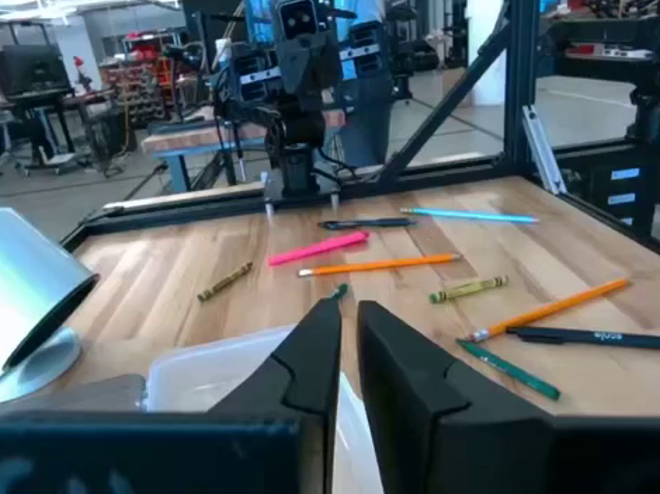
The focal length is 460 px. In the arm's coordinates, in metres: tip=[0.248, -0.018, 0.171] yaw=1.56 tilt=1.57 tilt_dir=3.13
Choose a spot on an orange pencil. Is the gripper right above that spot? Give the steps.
Orange pencil: pixel (551, 309)
Going straight down, the gripper lands: below the image
Error right in the image ≈ 0.176 m
Error up in the image ≈ 0.258 m
Image right, in the arm's axes = (cos(yaw), sin(yaw)) = (cos(1.56), sin(1.56)) = (0.011, 1.000)
Image up, in the arm's axes = (-sin(yaw), cos(yaw)) = (-1.000, 0.011)
Move = error right × image right + error up × image up = 0.176 × (0.011, 1.000) + 0.258 × (-1.000, 0.011) = (-0.256, 0.179) m
Goal = tip + move = (0.248, -0.018) + (-0.256, 0.179) = (-0.008, 0.161) m
Distance to move = √((-0.256)² + 0.179²) = 0.312 m
Lined up (within 0.02 m)? 0.312 ≥ 0.02, so no
